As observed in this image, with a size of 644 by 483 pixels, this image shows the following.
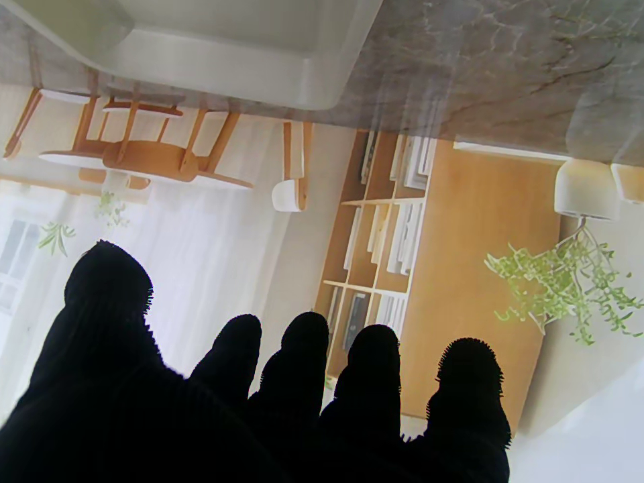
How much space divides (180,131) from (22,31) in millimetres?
235

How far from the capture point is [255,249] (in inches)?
20.03

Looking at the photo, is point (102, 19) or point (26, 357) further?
point (26, 357)

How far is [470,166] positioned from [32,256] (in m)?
0.681

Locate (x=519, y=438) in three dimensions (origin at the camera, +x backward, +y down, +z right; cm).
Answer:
(-47.1, 23.7, 23.5)

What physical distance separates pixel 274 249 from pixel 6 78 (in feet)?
1.824

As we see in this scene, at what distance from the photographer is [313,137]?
1.788 feet

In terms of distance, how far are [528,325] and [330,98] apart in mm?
360

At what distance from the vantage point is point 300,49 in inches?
12.01

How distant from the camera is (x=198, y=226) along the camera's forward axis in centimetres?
52.3

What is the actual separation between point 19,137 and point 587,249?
913mm

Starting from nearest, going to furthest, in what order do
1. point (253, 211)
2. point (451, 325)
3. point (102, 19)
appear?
point (102, 19)
point (451, 325)
point (253, 211)

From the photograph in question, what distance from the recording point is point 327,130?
1.792 feet

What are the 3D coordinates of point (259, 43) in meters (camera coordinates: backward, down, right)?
(-0.305, -0.167, -0.053)

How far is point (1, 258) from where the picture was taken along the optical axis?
0.551 m

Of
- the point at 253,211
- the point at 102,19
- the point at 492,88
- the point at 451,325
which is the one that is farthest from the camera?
the point at 253,211

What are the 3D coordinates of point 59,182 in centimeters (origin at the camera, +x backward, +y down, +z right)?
(-57.3, -10.1, -45.0)

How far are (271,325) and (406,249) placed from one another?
0.202m

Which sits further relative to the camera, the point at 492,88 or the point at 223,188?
the point at 223,188

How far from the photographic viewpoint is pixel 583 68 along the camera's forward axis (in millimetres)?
289

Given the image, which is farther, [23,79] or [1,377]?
[23,79]

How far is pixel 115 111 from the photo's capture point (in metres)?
0.585

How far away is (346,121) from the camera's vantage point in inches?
20.14
